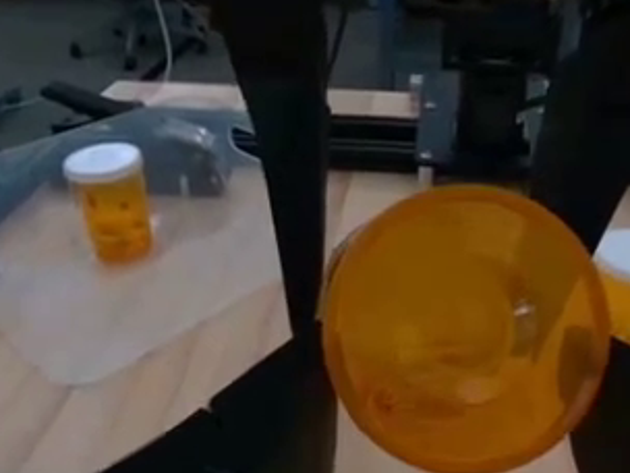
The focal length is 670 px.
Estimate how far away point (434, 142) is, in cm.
55.5
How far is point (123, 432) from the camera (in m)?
0.331
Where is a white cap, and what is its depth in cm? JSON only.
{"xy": [100, 164], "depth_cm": 41.7}
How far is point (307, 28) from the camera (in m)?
0.121
